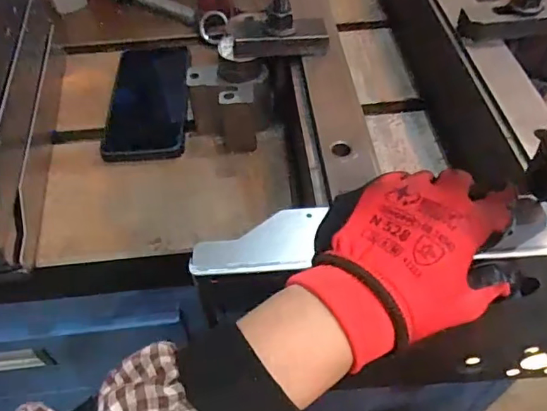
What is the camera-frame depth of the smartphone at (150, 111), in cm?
50.9
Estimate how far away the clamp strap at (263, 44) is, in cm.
43.1
